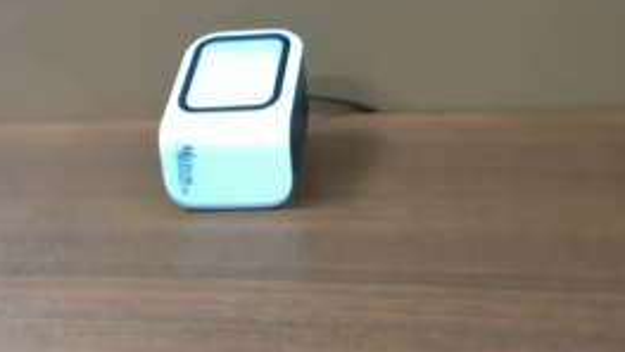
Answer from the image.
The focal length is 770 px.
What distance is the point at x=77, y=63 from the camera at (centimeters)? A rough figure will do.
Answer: Around 68 centimeters
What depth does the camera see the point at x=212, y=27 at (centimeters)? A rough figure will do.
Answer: Around 63 centimeters
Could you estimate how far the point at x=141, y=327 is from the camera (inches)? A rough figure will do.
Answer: Around 17 inches
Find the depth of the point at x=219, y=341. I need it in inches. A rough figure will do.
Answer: Around 16 inches
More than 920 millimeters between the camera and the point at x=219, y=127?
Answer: No
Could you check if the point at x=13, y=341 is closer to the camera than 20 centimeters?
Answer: No
